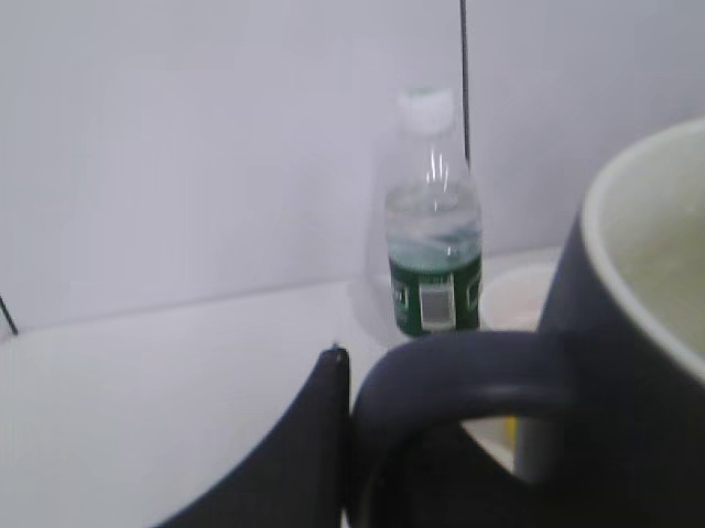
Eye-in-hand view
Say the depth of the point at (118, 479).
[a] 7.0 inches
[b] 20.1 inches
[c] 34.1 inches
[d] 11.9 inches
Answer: d
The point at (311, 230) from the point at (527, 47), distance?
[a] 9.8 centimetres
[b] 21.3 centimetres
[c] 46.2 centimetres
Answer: b
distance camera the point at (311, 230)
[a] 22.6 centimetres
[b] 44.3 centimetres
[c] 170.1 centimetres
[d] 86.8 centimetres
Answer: b
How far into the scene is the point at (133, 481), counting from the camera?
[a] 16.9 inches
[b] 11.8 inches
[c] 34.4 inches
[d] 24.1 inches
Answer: b
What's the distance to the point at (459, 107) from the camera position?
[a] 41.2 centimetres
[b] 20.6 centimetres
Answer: a
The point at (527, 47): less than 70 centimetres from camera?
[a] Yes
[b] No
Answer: a
